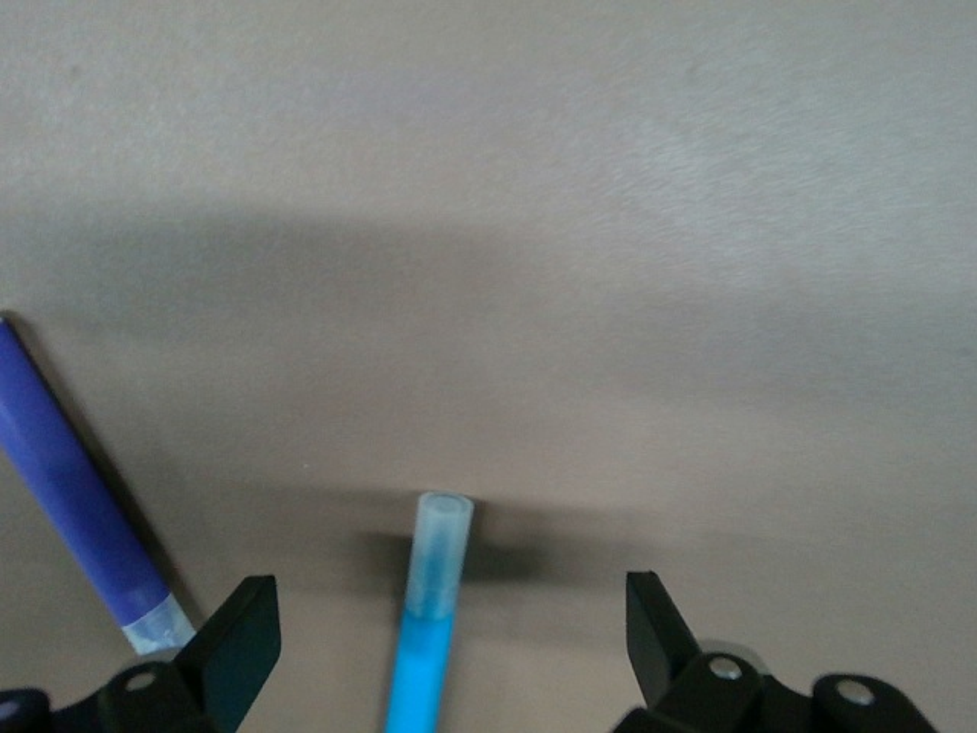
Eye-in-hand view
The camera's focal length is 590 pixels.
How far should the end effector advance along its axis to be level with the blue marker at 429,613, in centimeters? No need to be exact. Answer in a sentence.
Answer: Measured along the approach axis, the fingertips are short of the blue marker at 429,613 by 1 cm.
